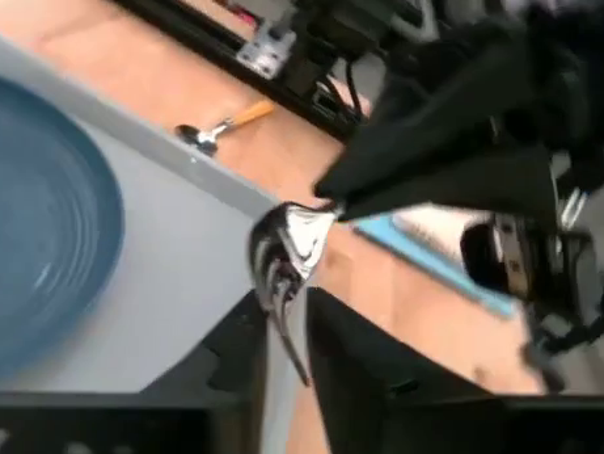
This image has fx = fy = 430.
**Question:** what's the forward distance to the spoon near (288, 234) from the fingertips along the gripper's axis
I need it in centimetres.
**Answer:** 2.5 cm

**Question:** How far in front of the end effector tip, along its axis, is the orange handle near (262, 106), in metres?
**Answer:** 0.442 m

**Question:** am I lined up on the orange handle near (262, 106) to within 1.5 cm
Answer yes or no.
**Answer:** no

